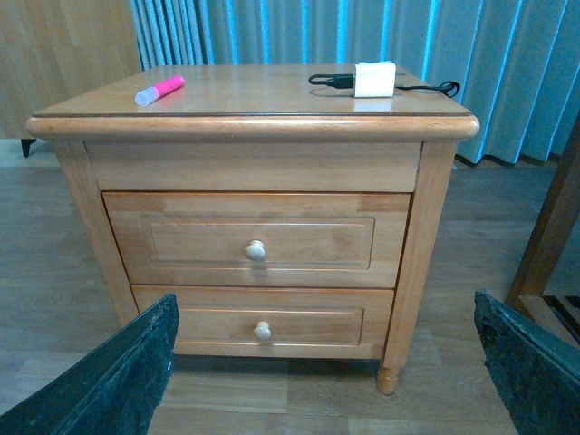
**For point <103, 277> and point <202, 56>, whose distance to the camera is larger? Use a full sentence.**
Comparing point <202, 56> and point <103, 277>, the more distant object is point <202, 56>.

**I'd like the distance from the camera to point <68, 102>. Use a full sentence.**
Measured from the camera, point <68, 102> is 0.436 metres away.

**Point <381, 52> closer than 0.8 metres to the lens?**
no

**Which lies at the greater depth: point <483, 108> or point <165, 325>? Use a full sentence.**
Given point <483, 108> and point <165, 325>, the farther one from the lens is point <483, 108>.

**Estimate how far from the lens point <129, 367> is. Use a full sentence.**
Point <129, 367> is at a depth of 0.077 metres.

